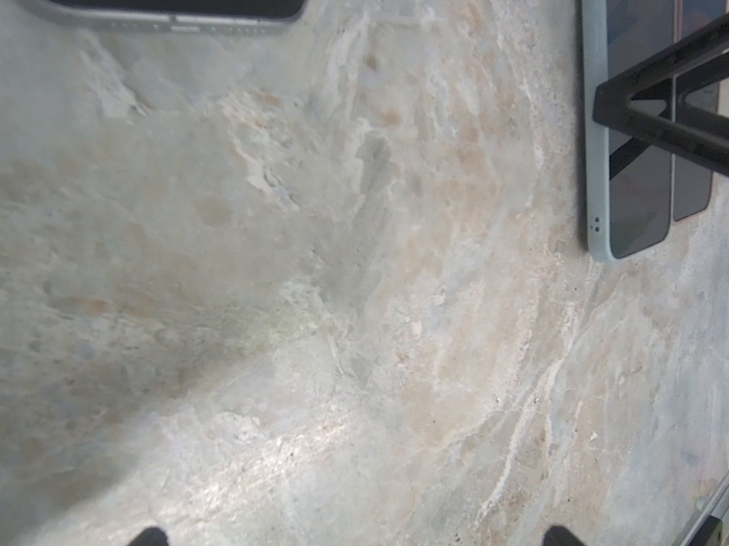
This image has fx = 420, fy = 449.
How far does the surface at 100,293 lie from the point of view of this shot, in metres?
0.102 m
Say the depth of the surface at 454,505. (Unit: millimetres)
187 mm
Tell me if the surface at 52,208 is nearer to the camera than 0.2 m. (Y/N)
Y
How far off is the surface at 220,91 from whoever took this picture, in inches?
4.6 in
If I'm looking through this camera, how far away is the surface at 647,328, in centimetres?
29.6 cm
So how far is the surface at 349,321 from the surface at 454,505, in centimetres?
10.4 cm
